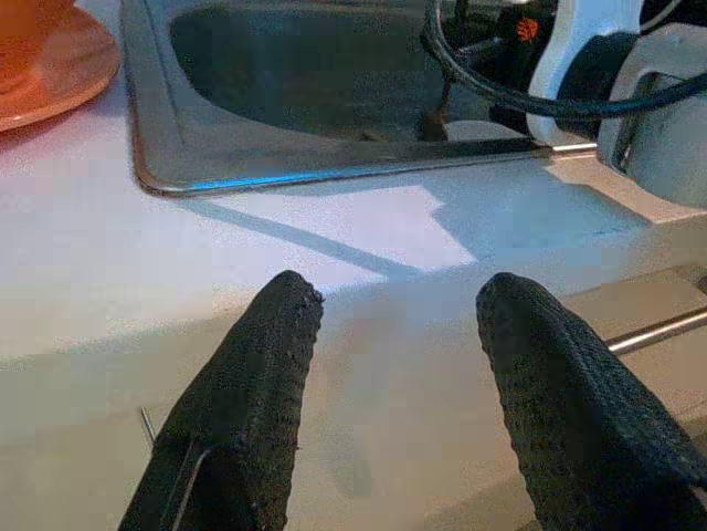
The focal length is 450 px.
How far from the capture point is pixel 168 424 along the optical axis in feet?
0.211

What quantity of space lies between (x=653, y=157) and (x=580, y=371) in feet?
0.486

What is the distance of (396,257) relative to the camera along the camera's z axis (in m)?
0.161

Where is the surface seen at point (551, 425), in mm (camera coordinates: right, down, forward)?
(30, 25, 69)

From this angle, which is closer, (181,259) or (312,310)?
(312,310)

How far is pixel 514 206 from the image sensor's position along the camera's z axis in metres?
0.195

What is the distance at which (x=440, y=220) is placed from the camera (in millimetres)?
181

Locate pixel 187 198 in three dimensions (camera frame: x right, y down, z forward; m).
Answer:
(-0.067, -0.027, 0.172)

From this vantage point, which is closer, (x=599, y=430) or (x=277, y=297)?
(x=599, y=430)

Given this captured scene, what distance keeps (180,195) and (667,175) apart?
189 mm

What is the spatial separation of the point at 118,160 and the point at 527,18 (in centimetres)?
19.1

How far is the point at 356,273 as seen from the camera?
152 millimetres

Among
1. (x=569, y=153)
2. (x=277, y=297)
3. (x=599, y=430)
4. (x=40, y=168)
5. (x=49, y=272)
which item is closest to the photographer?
(x=599, y=430)

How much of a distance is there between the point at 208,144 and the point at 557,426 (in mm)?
190

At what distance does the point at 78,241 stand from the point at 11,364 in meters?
0.048

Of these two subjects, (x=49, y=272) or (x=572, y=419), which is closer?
(x=572, y=419)

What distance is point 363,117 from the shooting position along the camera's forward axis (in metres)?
0.609

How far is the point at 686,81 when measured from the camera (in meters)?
0.147

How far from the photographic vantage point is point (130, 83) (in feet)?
0.830

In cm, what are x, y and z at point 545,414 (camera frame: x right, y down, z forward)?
(3.0, 2.3, 7.1)

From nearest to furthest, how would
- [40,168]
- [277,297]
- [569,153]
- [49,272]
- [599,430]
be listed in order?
1. [599,430]
2. [277,297]
3. [49,272]
4. [40,168]
5. [569,153]

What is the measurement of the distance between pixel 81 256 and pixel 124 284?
0.83 inches

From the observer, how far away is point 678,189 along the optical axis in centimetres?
17.2
